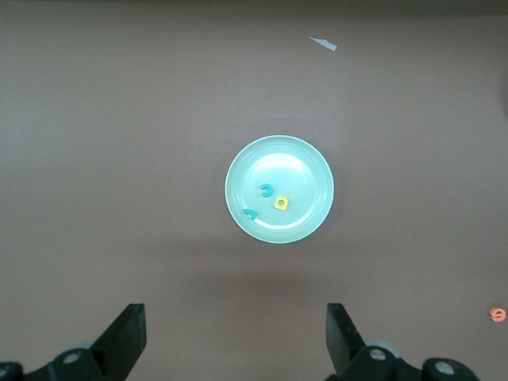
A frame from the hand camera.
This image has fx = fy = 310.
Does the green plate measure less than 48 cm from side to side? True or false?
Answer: True.
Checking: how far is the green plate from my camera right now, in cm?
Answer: 57.8
